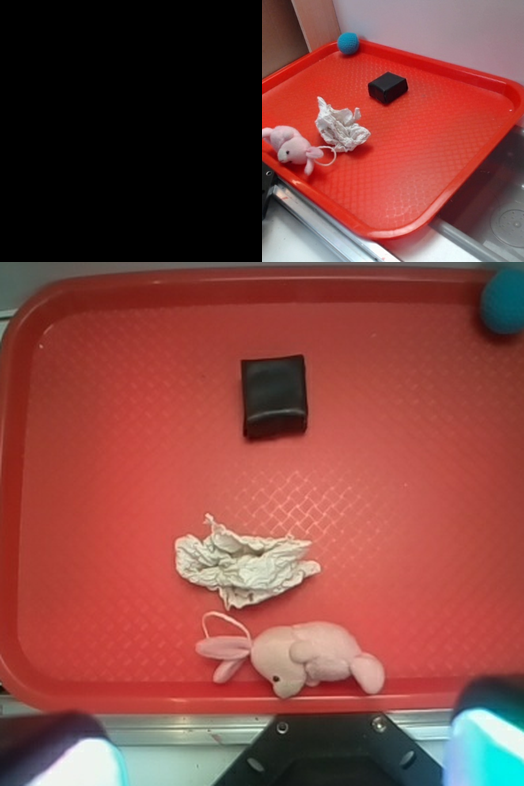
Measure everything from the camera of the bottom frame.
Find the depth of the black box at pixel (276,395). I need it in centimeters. 28.7 centimeters.
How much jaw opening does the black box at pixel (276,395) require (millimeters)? Just about 40 millimeters.
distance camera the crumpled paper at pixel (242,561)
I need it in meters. Around 0.278 meters.
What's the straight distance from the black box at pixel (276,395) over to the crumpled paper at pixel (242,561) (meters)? It's about 0.110 meters.
